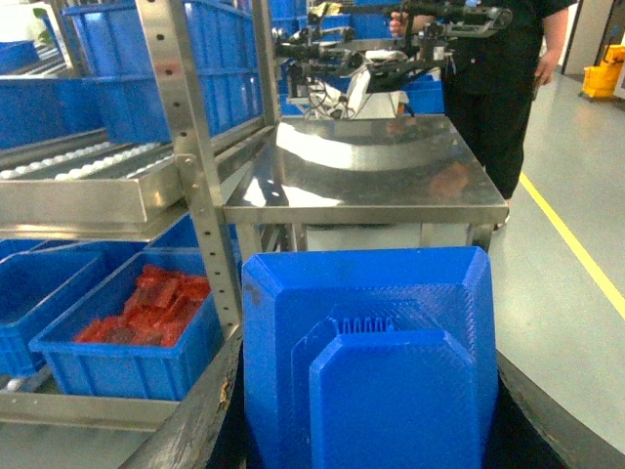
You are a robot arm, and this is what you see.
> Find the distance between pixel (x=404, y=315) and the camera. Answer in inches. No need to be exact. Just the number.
3
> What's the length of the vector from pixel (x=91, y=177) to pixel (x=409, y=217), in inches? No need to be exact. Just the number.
26
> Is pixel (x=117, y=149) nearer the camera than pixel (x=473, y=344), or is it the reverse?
pixel (x=473, y=344)
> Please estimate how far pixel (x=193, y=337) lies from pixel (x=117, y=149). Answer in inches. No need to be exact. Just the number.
24
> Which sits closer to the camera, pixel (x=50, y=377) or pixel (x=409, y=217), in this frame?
pixel (x=409, y=217)
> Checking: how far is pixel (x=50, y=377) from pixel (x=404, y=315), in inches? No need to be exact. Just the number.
49
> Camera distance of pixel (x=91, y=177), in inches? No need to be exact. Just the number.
32
